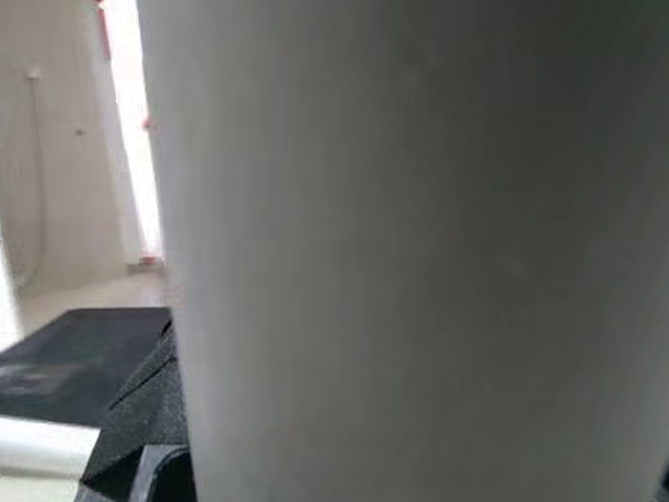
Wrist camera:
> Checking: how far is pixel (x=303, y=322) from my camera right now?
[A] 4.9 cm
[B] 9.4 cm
A
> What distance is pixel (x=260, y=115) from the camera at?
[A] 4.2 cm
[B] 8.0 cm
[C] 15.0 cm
A
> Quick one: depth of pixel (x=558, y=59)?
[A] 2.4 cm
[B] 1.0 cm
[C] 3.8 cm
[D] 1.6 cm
C
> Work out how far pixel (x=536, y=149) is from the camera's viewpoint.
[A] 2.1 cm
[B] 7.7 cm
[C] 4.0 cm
C
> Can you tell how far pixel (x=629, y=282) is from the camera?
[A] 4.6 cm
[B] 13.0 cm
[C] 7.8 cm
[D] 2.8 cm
A
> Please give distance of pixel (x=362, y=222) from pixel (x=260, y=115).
1.1 cm
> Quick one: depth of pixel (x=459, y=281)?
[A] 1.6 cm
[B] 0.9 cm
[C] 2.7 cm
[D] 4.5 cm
D
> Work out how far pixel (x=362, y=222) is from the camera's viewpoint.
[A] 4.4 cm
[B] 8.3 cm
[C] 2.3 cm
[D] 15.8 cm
A
